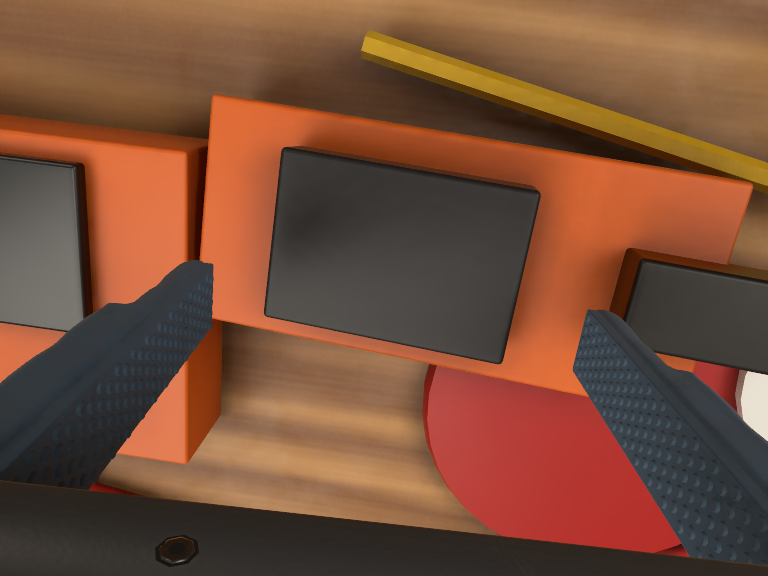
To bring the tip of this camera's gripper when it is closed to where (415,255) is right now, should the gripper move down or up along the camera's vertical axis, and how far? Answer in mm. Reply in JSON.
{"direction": "up", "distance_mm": 23}

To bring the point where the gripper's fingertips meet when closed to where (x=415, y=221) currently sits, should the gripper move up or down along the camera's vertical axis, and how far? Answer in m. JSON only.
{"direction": "up", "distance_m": 0.036}

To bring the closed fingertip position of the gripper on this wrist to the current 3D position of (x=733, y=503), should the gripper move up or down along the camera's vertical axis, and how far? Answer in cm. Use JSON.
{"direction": "down", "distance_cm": 3.2}

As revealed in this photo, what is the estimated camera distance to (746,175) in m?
0.254

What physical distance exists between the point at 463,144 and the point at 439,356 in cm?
9.2

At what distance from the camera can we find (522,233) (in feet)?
0.728

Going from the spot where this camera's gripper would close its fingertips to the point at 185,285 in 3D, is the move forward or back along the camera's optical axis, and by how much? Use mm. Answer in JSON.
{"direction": "back", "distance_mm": 29}

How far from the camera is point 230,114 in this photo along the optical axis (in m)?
0.251

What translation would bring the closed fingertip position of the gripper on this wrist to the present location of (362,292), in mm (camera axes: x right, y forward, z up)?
(-13, 29, 9)

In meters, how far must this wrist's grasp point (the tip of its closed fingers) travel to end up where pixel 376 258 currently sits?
0.034

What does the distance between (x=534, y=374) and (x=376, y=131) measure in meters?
0.123

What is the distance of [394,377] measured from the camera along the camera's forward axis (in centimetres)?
33.5

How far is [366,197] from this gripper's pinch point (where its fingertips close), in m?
0.050

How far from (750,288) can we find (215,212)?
21.5 cm

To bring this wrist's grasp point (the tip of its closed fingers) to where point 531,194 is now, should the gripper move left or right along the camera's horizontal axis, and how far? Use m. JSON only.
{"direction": "right", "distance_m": 0.049}

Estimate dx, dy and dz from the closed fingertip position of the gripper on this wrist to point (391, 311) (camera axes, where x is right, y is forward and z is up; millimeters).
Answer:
(-2, 29, 1)

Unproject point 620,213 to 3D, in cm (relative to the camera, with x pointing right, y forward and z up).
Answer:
(9.4, 23.7, 3.0)

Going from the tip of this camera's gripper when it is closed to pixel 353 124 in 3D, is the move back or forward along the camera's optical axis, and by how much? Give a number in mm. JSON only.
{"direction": "forward", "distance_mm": 36}

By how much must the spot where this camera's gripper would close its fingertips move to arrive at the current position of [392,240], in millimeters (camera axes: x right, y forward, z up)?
(-1, 22, 29)

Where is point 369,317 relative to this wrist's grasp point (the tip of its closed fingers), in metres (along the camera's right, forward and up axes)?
(-0.011, 0.032, -0.001)
